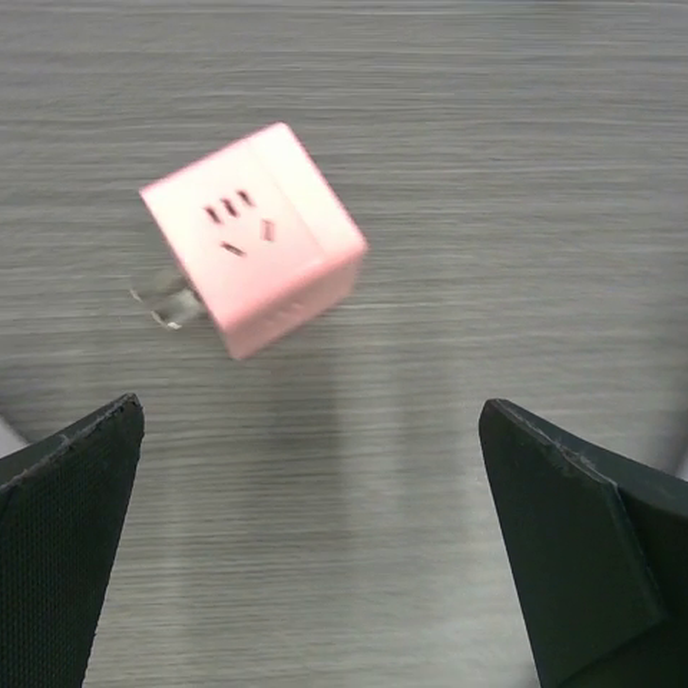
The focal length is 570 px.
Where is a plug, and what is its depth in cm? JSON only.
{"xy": [265, 244], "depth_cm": 19.3}
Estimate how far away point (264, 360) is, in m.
0.242
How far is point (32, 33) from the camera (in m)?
0.274
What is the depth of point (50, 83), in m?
0.268
